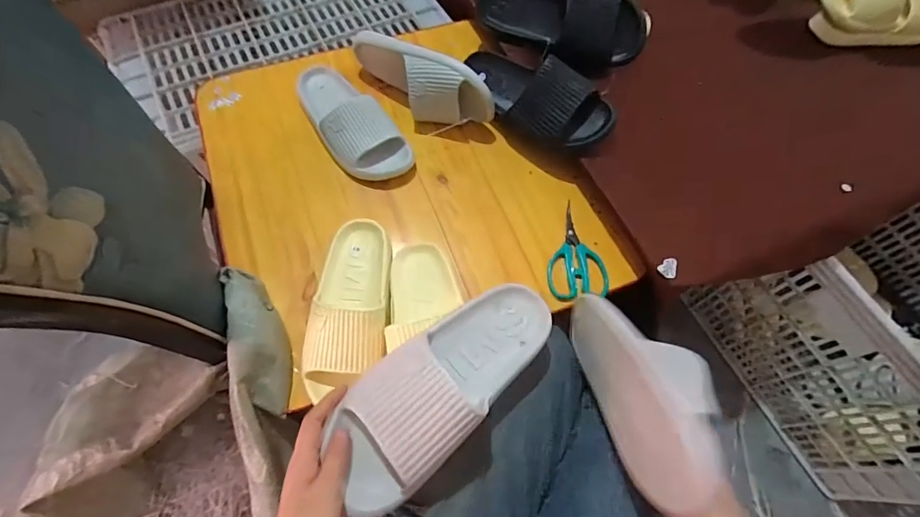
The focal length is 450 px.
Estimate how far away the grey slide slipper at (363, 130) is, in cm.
70.4
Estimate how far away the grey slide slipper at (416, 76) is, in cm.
70.2
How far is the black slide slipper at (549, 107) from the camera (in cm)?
69.6
